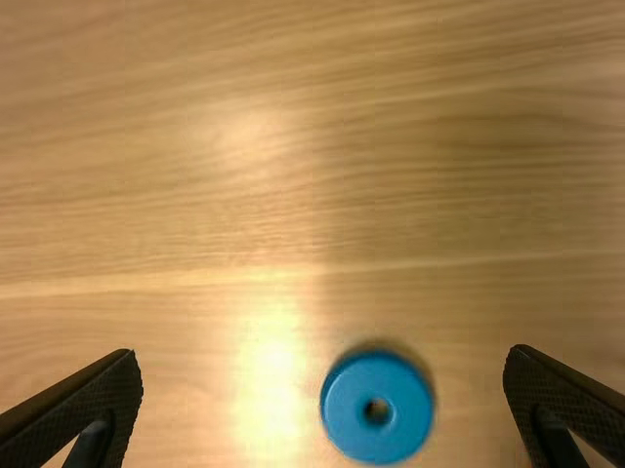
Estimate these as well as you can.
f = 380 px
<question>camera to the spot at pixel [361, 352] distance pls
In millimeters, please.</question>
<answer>It's about 242 mm away.</answer>
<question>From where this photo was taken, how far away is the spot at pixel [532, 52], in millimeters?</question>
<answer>Maybe 233 mm.</answer>
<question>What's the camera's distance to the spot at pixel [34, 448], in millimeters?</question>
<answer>56 mm from the camera.</answer>
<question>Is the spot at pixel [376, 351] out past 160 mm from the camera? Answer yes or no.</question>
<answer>Yes</answer>
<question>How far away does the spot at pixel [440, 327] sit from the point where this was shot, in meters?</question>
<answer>About 0.237 m.</answer>
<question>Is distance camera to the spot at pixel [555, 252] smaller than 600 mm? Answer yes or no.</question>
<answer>Yes</answer>
